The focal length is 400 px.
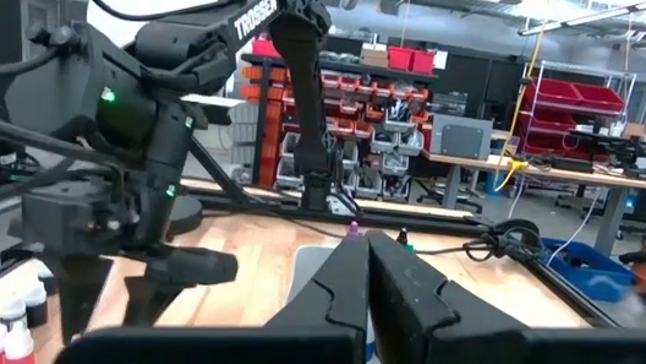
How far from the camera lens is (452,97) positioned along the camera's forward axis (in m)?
3.493

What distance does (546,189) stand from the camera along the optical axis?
13.233 ft

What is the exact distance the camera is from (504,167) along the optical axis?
2.217 m

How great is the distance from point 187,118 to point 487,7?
5.099 metres

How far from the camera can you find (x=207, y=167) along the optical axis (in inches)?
28.66

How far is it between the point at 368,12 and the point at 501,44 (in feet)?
5.298

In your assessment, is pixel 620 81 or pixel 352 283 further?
pixel 620 81

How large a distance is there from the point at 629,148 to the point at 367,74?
230.8cm

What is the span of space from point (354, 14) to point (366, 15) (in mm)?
149

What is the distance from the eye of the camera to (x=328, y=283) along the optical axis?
2.91 inches

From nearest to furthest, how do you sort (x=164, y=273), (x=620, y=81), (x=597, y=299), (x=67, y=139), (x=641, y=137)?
(x=67, y=139)
(x=164, y=273)
(x=597, y=299)
(x=641, y=137)
(x=620, y=81)

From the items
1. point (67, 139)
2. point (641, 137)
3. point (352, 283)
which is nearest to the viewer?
point (352, 283)

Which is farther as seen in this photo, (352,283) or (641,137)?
(641,137)

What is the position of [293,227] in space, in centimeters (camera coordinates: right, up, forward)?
(-5.3, -8.0, 70.8)

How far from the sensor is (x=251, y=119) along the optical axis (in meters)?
2.645

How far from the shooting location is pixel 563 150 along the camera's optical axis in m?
3.481

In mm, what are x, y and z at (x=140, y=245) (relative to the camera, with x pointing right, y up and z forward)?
(-137, -48, 298)

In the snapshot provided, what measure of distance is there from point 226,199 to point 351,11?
456.0cm

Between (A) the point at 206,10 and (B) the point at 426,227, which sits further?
(B) the point at 426,227

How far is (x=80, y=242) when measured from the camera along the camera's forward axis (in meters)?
0.246

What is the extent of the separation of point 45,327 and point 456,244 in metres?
0.613

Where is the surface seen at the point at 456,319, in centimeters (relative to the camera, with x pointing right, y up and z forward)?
(2.1, -2.1, 6.1)

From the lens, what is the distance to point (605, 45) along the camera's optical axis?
15.139ft
